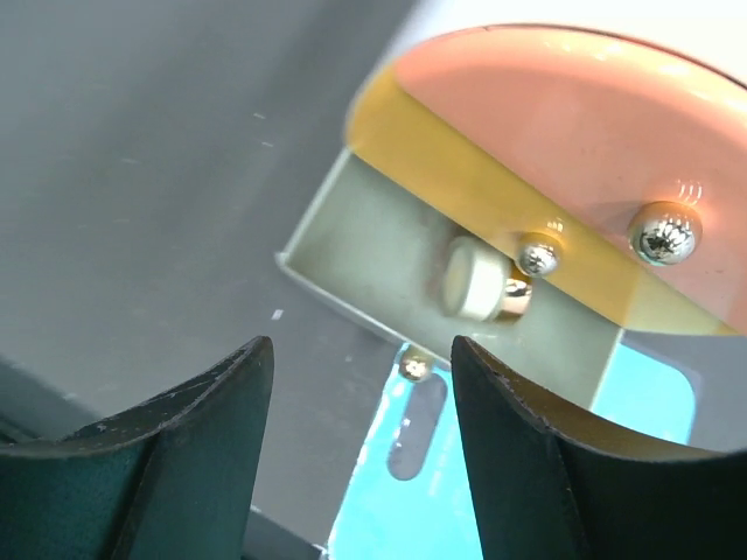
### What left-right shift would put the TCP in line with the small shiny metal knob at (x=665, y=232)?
0.104 m right to line up with the small shiny metal knob at (x=665, y=232).

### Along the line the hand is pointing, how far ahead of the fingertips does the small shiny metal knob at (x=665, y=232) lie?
0.033 m in the pointing direction.

